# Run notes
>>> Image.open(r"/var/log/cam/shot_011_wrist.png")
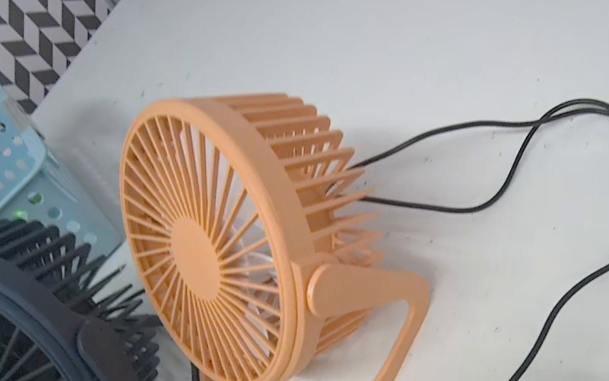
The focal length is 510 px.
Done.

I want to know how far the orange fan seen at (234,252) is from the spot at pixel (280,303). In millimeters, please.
29 millimetres
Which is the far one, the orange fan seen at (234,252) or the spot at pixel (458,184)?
the spot at pixel (458,184)
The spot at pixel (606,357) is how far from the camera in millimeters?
210 millimetres
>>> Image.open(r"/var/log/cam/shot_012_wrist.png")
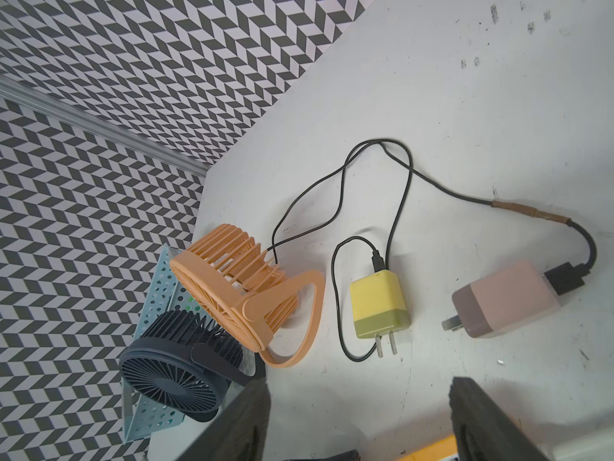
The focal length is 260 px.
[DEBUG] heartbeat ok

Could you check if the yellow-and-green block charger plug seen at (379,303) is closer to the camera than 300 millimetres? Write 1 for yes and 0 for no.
1
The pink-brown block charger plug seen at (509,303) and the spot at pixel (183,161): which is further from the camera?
the spot at pixel (183,161)
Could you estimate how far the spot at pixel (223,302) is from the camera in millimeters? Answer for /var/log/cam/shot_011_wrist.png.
225 millimetres
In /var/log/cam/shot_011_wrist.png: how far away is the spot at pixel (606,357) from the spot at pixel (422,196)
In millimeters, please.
142 millimetres
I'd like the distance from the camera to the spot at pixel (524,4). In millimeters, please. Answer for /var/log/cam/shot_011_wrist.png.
394 millimetres
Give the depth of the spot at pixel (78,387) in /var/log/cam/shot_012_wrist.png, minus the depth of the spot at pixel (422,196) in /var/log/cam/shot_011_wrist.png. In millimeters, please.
298 millimetres
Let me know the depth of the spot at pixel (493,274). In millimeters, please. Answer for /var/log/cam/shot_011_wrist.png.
263 millimetres
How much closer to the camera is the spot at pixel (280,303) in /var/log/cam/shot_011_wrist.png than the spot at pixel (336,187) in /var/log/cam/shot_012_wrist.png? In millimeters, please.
112 millimetres
